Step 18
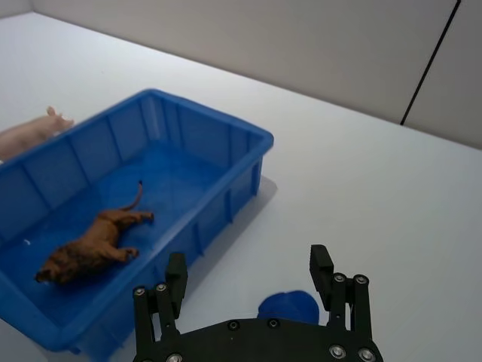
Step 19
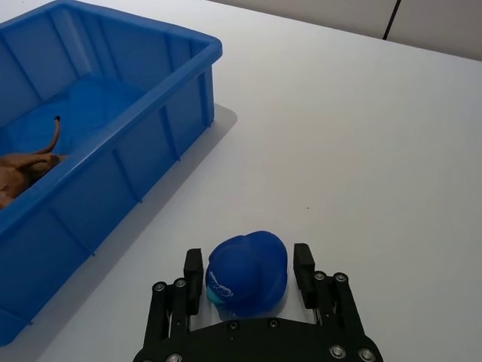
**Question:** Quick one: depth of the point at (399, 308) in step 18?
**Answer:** 241 millimeters

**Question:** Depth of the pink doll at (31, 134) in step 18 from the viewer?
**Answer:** 337 millimeters

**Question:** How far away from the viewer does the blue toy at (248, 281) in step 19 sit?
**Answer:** 141 millimeters

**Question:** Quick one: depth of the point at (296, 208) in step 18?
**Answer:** 320 millimeters

